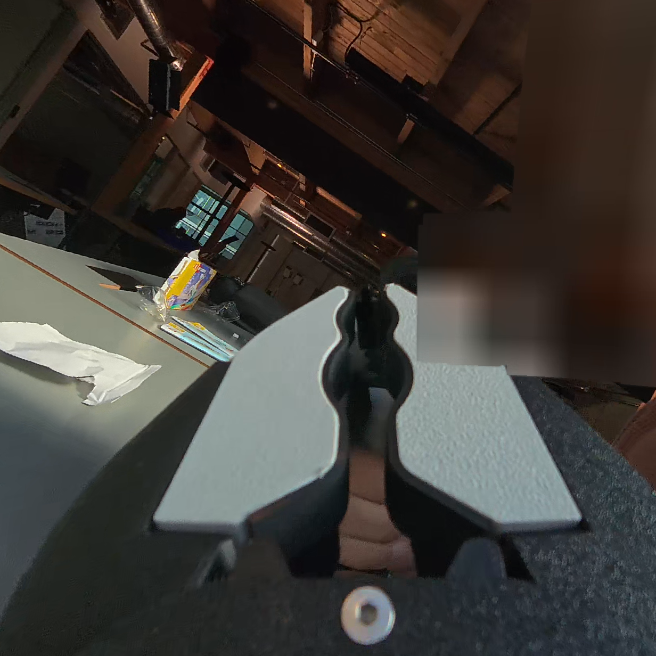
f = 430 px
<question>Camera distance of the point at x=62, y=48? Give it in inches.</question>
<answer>Approx. 199.1 inches</answer>
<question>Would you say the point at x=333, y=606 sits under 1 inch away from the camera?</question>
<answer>No</answer>
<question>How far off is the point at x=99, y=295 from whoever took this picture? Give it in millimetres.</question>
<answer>Approx. 838 millimetres</answer>
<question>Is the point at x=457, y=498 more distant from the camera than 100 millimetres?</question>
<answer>No</answer>
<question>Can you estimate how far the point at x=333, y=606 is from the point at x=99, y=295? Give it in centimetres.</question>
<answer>Approx. 89.2 centimetres</answer>
